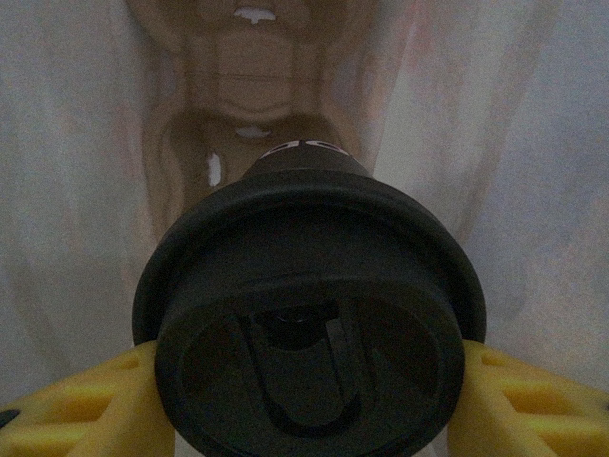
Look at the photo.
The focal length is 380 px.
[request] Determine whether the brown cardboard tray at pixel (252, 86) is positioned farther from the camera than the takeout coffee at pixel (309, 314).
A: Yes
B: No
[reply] A
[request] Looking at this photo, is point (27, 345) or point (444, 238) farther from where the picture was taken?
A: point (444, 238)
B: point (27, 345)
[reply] B
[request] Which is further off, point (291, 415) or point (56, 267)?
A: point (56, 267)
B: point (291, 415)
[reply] A
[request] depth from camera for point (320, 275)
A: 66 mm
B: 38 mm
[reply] A
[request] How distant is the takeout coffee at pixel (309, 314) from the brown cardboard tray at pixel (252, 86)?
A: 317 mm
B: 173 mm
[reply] B
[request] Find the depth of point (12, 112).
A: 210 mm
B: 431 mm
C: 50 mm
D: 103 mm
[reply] A
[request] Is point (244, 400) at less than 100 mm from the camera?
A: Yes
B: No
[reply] A
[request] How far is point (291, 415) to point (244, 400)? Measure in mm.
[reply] 11 mm.
